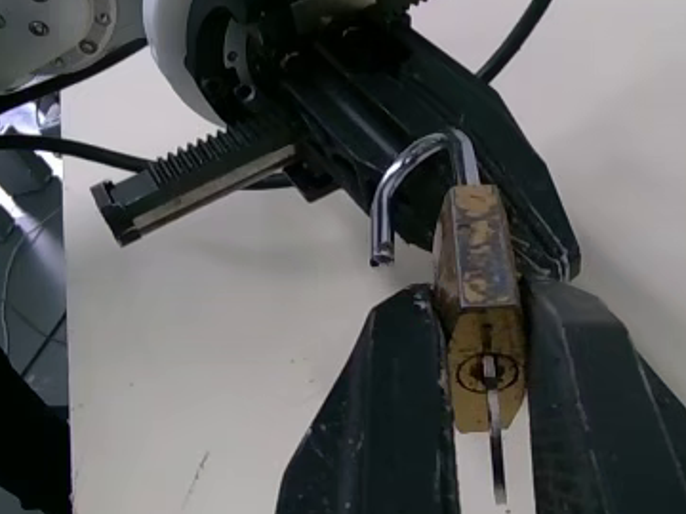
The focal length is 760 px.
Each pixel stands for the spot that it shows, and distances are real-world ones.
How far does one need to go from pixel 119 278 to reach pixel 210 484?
0.11 meters

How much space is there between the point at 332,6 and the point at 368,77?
0.056 feet

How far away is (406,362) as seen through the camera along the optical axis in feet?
0.25

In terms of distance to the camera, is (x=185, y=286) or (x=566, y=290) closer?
(x=566, y=290)

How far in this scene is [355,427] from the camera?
7.0 centimetres

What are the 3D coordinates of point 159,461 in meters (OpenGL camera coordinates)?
(-0.059, -0.066, -0.250)

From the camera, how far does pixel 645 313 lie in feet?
0.70

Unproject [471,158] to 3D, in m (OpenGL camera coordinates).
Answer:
(0.021, 0.016, -0.120)

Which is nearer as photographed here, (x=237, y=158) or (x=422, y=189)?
(x=422, y=189)

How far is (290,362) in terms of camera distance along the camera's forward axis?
0.836 feet

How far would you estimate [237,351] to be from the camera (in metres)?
0.27

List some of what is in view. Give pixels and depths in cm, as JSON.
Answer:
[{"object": "padlock", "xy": [481, 303], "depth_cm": 8.8}]

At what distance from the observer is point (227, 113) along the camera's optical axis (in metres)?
0.18

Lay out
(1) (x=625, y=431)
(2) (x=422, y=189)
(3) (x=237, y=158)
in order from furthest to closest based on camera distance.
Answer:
(3) (x=237, y=158), (2) (x=422, y=189), (1) (x=625, y=431)

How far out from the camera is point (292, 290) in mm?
276

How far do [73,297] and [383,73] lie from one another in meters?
0.21

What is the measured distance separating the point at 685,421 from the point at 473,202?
43 mm

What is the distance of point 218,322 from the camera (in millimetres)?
280
